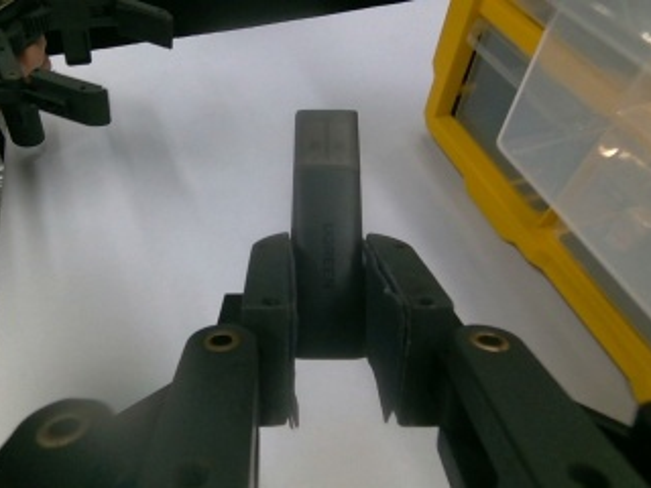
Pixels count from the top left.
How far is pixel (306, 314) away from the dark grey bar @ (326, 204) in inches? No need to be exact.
1 inch
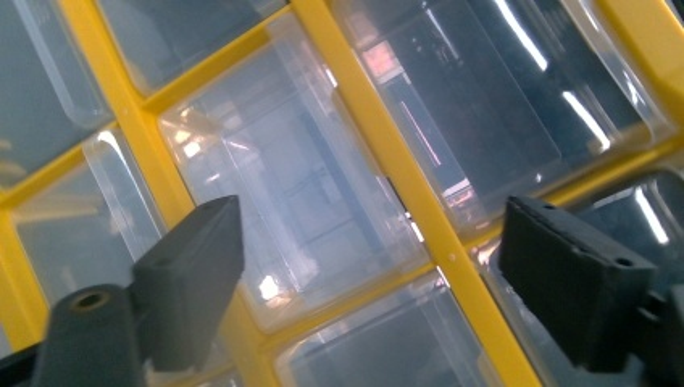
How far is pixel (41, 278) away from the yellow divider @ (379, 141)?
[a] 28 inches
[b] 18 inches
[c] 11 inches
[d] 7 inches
d
